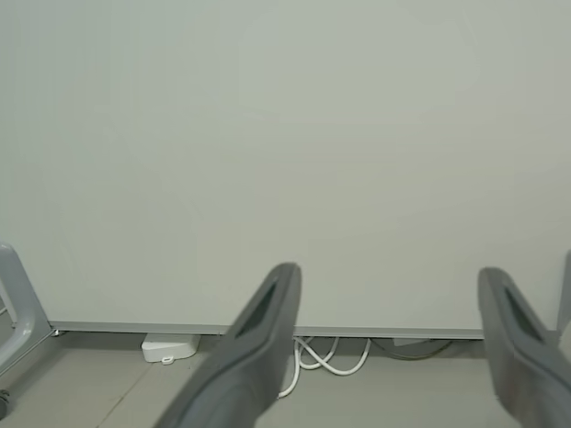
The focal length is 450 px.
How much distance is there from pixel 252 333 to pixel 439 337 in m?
0.698

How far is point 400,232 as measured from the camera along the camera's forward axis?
0.657 meters

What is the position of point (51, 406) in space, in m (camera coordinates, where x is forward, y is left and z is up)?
(0.830, 0.391, -0.328)

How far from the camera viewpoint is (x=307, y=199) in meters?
0.682

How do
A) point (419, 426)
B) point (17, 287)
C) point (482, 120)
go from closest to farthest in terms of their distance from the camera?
point (482, 120)
point (419, 426)
point (17, 287)

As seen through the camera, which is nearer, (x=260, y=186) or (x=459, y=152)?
(x=459, y=152)

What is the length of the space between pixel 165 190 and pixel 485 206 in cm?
48.0

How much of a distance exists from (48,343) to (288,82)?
0.762 metres

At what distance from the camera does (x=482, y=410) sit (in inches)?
24.65

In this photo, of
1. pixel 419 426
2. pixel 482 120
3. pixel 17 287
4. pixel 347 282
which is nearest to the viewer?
pixel 482 120

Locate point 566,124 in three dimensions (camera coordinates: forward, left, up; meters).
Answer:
(0.527, -0.358, 0.120)

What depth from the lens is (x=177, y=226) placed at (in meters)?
0.769

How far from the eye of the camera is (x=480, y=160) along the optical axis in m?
0.580

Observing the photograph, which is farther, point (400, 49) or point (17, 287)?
point (17, 287)

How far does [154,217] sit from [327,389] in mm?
393

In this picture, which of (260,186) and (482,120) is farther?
(260,186)

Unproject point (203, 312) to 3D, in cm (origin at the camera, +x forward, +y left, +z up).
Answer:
(82.8, 14.1, -17.5)

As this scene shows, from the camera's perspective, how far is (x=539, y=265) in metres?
0.610

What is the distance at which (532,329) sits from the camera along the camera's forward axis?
0.076m

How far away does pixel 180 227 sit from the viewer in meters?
0.766

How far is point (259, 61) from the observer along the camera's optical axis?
624 millimetres

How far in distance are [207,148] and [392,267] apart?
1.060 feet

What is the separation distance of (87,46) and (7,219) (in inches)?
13.89
